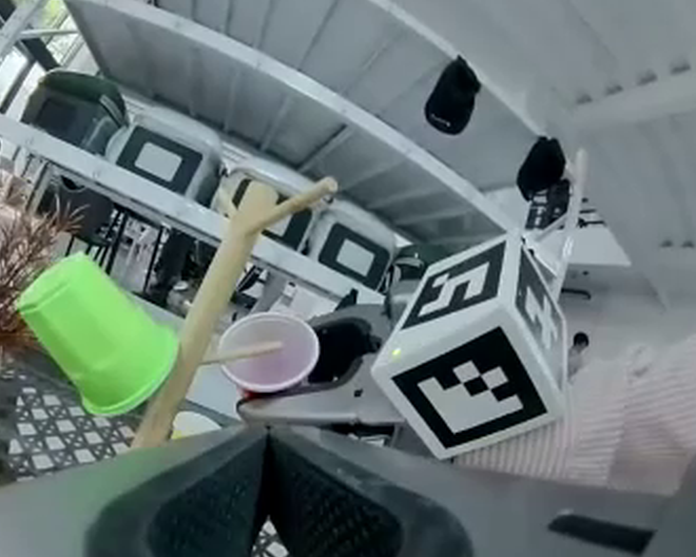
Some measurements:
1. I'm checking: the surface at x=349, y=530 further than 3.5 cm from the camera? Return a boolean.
true
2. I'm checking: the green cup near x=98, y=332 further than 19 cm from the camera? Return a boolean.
false
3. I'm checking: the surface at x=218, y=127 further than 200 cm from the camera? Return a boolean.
false
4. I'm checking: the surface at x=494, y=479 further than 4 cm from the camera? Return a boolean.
true
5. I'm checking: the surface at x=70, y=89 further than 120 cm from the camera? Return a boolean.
false
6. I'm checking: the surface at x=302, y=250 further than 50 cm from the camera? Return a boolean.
true
